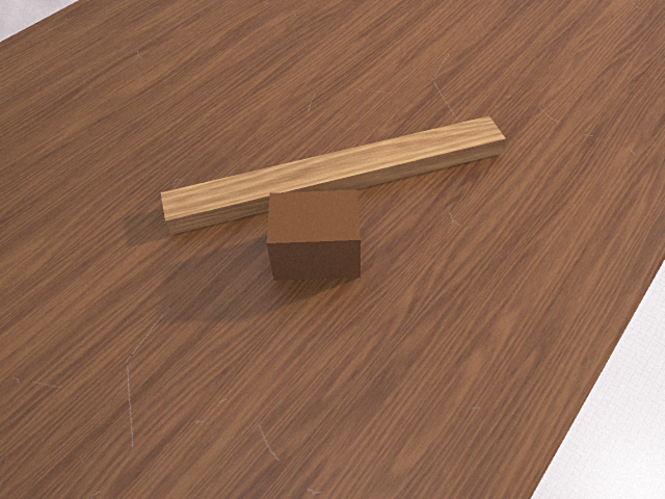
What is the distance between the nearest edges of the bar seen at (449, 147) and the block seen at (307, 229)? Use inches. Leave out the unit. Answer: 0.7
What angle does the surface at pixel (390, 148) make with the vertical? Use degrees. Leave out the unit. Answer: 90
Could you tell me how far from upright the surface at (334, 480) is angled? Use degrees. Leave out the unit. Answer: 90
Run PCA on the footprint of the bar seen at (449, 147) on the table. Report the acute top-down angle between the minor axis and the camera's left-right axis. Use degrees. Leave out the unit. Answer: 76
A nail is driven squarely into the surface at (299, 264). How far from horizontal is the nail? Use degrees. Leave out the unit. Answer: 0
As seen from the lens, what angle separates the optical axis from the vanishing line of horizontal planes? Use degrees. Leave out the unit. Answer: 52
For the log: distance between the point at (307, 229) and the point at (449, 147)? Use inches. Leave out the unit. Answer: 5.0
